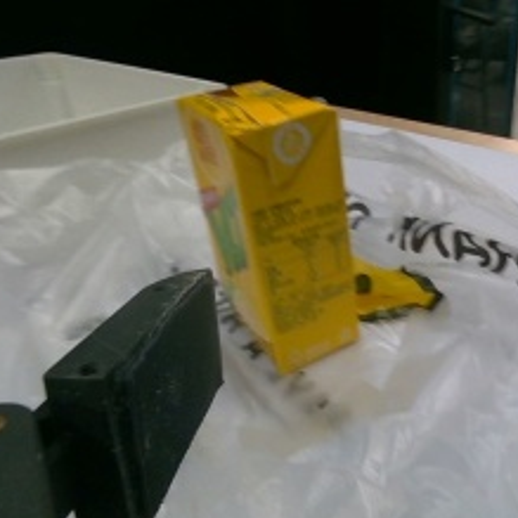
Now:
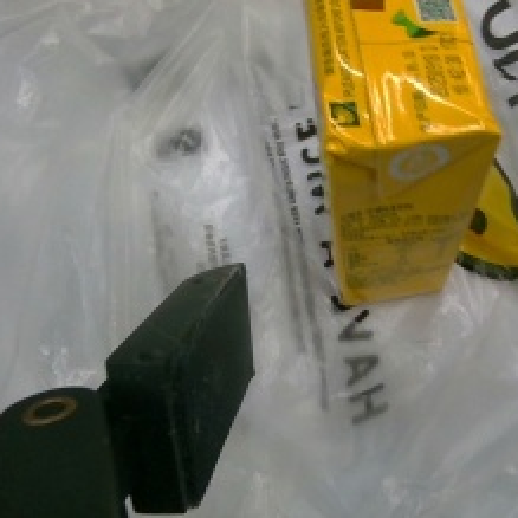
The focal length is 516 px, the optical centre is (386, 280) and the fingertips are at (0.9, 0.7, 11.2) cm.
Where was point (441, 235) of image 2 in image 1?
[331, 231]
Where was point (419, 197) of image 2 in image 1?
[303, 188]
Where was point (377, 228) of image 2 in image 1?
[281, 227]
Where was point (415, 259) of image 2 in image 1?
[321, 271]
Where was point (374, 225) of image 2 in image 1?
[278, 224]
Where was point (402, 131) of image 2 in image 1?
[272, 118]
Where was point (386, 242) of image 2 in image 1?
[292, 244]
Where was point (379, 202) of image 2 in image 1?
[276, 197]
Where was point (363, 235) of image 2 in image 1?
[272, 236]
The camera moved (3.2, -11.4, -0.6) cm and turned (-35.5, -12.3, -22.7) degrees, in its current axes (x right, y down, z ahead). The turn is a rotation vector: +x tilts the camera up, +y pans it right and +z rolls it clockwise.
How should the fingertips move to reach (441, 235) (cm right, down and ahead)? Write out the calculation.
Match in image 1: (331, 231)
Lens distortion: small
Without the rotation = (331, 231) rotated by (35.5, 12.3, 22.7) degrees = (554, -159)
Parallax in y = -159 - 235 = -394 px
Pixels from centre = -159 - 280 = -439 px
Depth = (focal length * move down - pixels from centre * move ahead) / parallax = (516 * (-11.4) - (-439) * (-0.6)) / (-394) = (-5882.4 - 263.4) / (-394) = -6145.8 / (-394) = 15.6 cm
Right of the camera = (x - centre x) * depth / focal length = (441 - 386) * 15.6 / 516 = 1.7 cm
Down from the camera = (y - centre y) * depth / focal length = (235 - 280) * 15.6 / 516 = -1.4 cm
Offset = (right, down, depth) - fingertips = (1.7, -1.4, 15.6) - (0.9, 0.7, 11.2) = (0.8, -2.1, 4.4) cm
Between the fingers? no
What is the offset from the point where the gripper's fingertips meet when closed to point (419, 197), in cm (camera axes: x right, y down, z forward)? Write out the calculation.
Match in image 1: (303, 188)
Lens distortion: small
Without the rotation = (303, 188) rotated by (35.5, 12.3, 22.7) degrees = (547, -251)
Parallax in y = -251 - 197 = -448 px
Pixels from centre = -251 - 280 = -531 px
Depth = (focal length * move down - pixels from centre * move ahead) / parallax = (516 * (-11.4) - (-531) * (-0.6)) / (-448) = (-5882.4 - 318.6) / (-448) = -6201 / (-448) = 13.8 cm
Right of the camera = (x - centre x) * depth / focal length = (419 - 386) * 13.8 / 516 = 0.9 cm
Down from the camera = (y - centre y) * depth / focal length = (197 - 280) * 13.8 / 516 = -2.2 cm
Offset = (right, down, depth) - fingertips = (0.9, -2.2, 13.8) - (0.9, 0.7, 11.2) = (0.0, -2.9, 2.6) cm
Between the fingers? no
